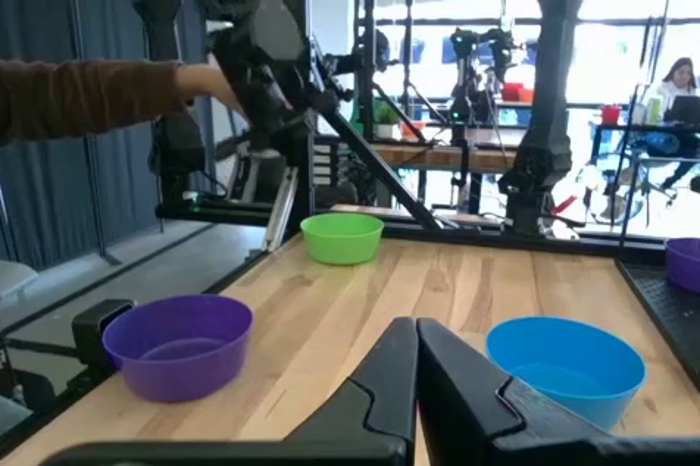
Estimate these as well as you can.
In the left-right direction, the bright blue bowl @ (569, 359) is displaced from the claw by 6.2 inches right.
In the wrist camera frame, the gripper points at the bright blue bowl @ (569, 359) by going down.
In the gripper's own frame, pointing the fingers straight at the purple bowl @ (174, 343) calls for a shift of 8.1 inches left and 6.8 inches down.
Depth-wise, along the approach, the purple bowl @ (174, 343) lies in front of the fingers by 11.7 inches.
